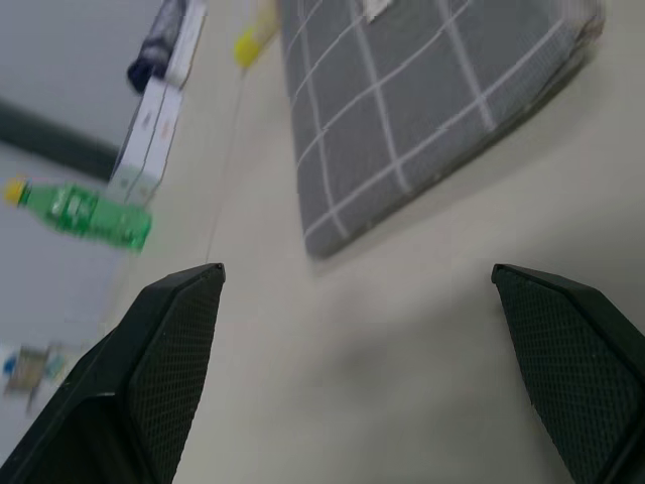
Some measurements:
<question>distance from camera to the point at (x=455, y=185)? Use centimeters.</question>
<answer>12.5 cm</answer>
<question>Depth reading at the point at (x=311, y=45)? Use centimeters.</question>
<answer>20.5 cm</answer>
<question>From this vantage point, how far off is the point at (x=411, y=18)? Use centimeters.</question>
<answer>15.0 cm</answer>
